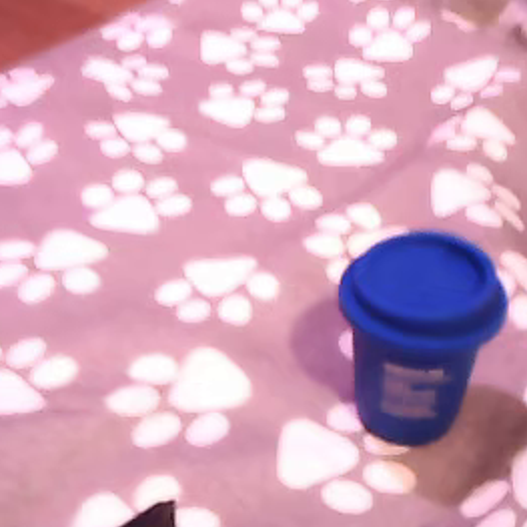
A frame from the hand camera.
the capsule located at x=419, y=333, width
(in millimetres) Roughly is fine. 32 millimeters.
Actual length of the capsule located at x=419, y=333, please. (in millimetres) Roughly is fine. 47 millimeters.
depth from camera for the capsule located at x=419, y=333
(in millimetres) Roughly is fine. 182 millimeters.
